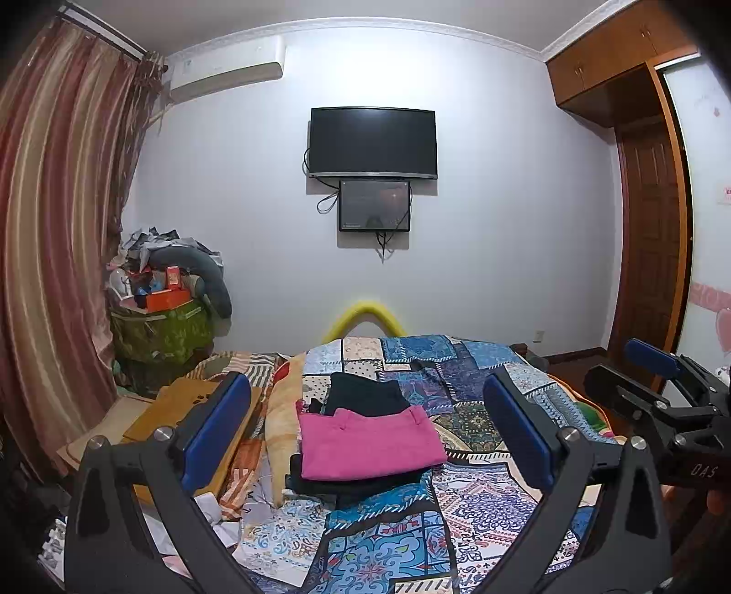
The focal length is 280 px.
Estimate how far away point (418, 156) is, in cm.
144.8
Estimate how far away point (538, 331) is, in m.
1.790
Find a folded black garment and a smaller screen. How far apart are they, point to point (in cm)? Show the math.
Folded black garment: at (365, 392), depth ≈ 64.5 cm
Smaller screen: at (375, 205), depth ≈ 148.9 cm
Gap in the image plane ≈ 72.1 cm
Depth gap = 148.9 − 64.5 = 84.4 cm
Total distance = √(gap in the image plane² + depth gap²) = √(72.1² + 84.4²) = 111.0 cm
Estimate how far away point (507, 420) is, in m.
0.092
